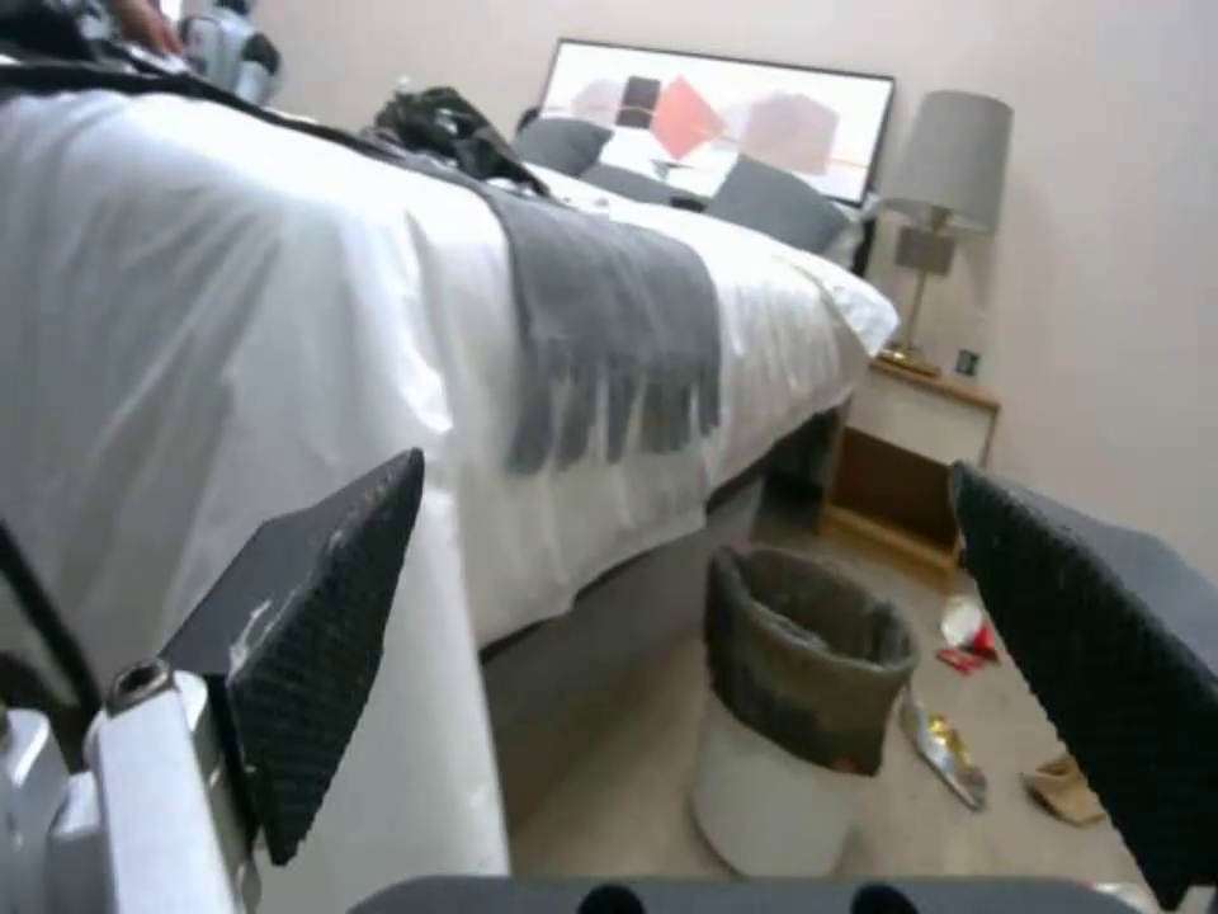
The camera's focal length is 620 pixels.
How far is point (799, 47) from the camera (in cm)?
203.1
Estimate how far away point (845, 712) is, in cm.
66.4
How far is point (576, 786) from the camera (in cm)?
79.6
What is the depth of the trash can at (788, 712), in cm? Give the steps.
True size ~ 20.2 cm
Endpoints: (707, 707), (887, 720)
Size in pixels = sqrt((887 - 707)**2 + (720 - 707)**2) = 180 px
Depth = focal length * true size / size in pixels = 620 * 20.2 / 180 = 69.6 cm
